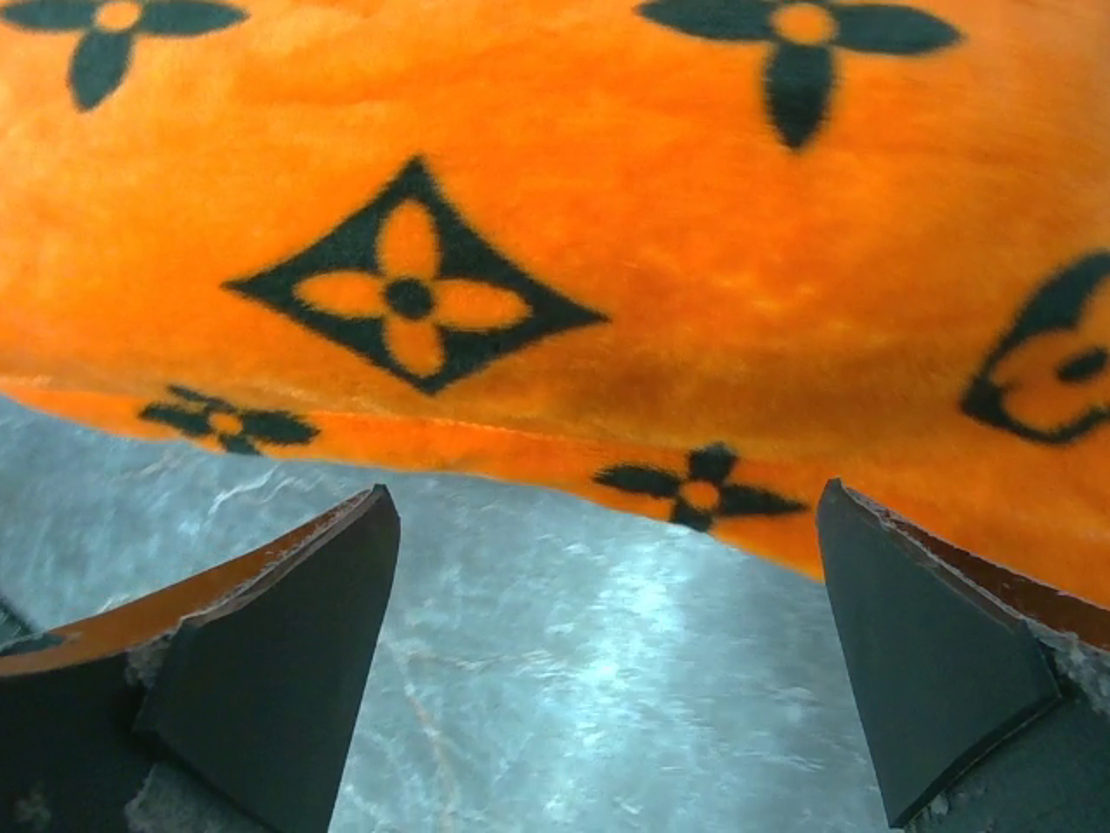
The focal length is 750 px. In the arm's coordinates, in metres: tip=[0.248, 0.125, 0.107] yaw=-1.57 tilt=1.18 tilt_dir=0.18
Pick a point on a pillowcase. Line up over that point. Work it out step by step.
Pillowcase: at (663, 191)
Spot straight below the gripper: (718, 538)
Error right in the picture ≈ 0.016 m, ignoring height (the point only appears left of the landing spot because of the viewpoint)
Error up in the picture ≈ 0.061 m
Picture right, in the arm's axes = (cos(yaw), sin(yaw)) = (cos(-1.57), sin(-1.57)) = (0.001, -1.000)
Picture up, in the arm's axes = (-sin(yaw), cos(yaw)) = (1.000, 0.001)
Move = error right × picture right + error up × picture up = 0.016 × (0.001, -1.000) + 0.061 × (1.000, 0.001) = (0.061, -0.016) m
Target = tip + move = (0.248, 0.125) + (0.061, -0.016) = (0.309, 0.109) m
Length of the move = √(0.061² + (-0.016)²) = 0.063 m
Lined up already (within 0.02 m)? 0.063 ≥ 0.02, so no
